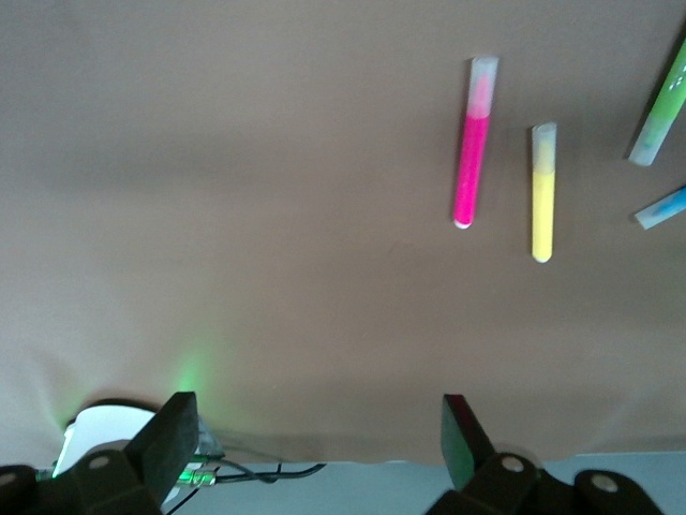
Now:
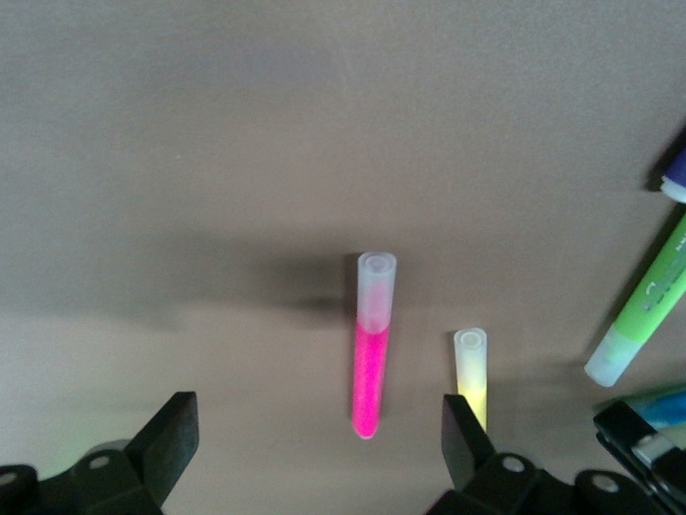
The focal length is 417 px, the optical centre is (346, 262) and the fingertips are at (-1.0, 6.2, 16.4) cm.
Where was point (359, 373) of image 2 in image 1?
[465, 161]
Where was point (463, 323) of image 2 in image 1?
[541, 118]
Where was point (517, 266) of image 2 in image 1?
[580, 65]
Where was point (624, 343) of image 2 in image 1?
[659, 124]
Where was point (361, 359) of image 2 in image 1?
[468, 146]
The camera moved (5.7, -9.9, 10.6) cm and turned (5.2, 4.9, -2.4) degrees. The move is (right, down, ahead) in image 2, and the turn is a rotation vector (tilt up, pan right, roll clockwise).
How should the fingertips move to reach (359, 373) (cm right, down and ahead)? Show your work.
Match in image 1: (465, 161)
Lens distortion: small
Corrected for the turn = (465, 161) rotated by (-5.2, -4.9, 2.4) degrees = (429, 206)
Disparity in y = 206 − 373 = -167 px
Pixels from centre = 206 − 262 = -56 px
Depth = (focal length × move down − pixels from centre × move ahead) ÷ disparity = (417 × (-9.9) − (-56) × 10.6) ÷ (-167) = (-4128.3 − (-593.6)) ÷ (-167) = -3534.7 ÷ (-167) = 21.2 cm
Right of the camera = (x − centre x) × depth ÷ focal length = (359 − 346) × 21.2 ÷ 417 = 0.7 cm
Down from the camera = (y − centre y) × depth ÷ focal length = (373 − 262) × 21.2 ÷ 417 = 5.6 cm
Offset = (right, down, depth) − fingertips = (0.7, 5.6, 21.2) − (-1.0, 6.2, 16.4) = (1.7, -0.6, 4.8) cm
Is that point where the fingertips would close? no
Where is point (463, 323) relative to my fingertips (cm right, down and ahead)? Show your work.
Match in image 1: (541, 118)
Lens distortion: small
Corrected for the turn = (541, 118) rotated by (-5.2, -4.9, 2.4) degrees = (500, 170)
Disparity in y = 170 − 323 = -153 px
Pixels from centre = 170 − 262 = -92 px
Depth = (focal length × move down − pixels from centre × move ahead) ÷ disparity = (417 × (-9.9) − (-92) × 10.6) ÷ (-153) = (-4128.3 − (-975.2)) ÷ (-153) = -3153.1 ÷ (-153) = 20.6 cm
Right of the camera = (x − centre x) × depth ÷ focal length = (463 − 346) × 20.6 ÷ 417 = 5.8 cm
Down from the camera = (y − centre y) × depth ÷ focal length = (323 − 262) × 20.6 ÷ 417 = 3.0 cm
Offset = (right, down, depth) − fingertips = (5.8, 3.0, 20.6) − (-1.0, 6.2, 16.4) = (6.8, -3.2, 4.2) cm
Is that point where the fingertips would close? no
